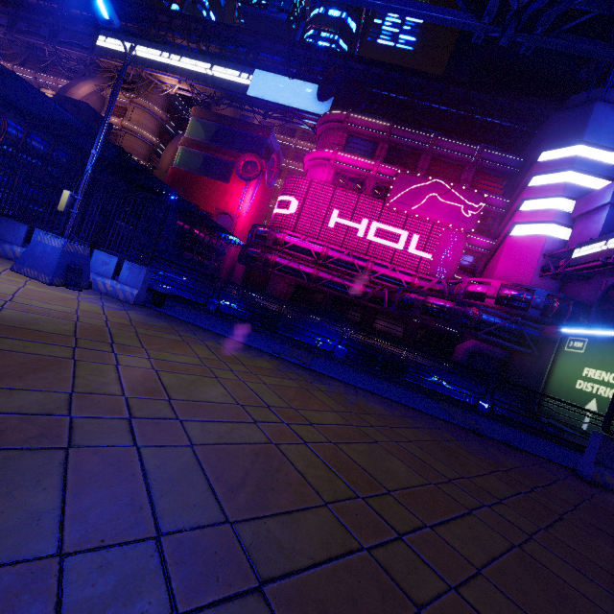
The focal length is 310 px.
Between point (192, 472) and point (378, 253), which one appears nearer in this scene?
point (192, 472)

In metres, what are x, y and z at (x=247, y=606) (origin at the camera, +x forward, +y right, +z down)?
(1.51, -0.30, 1.48)

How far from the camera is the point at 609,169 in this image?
27156 millimetres

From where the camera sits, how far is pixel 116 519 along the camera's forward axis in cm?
173

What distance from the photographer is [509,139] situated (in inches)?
1558

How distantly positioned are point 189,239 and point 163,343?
33.5m

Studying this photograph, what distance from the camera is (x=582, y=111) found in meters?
28.1

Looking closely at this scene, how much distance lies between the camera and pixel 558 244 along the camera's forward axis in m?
27.5

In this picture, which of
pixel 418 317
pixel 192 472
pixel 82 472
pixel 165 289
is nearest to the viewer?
pixel 82 472

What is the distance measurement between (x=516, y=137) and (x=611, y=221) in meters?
24.4

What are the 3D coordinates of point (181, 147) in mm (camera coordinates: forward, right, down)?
(47281, -19282, -24601)

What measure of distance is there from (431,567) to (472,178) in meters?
40.4

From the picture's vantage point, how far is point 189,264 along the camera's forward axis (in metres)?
36.7

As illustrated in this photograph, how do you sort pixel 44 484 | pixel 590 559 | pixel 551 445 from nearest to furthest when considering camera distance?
pixel 44 484, pixel 590 559, pixel 551 445

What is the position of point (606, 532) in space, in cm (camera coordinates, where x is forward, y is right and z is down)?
(399, 389, 293)

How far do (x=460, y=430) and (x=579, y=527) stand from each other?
2907mm

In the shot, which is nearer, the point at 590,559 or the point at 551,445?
the point at 590,559

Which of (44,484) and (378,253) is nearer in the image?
(44,484)

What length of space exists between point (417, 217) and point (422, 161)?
7.21m

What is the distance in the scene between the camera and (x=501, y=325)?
22188mm

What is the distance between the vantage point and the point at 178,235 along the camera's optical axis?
3391cm

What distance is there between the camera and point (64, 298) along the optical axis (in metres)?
6.05

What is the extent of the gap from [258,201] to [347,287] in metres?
25.5
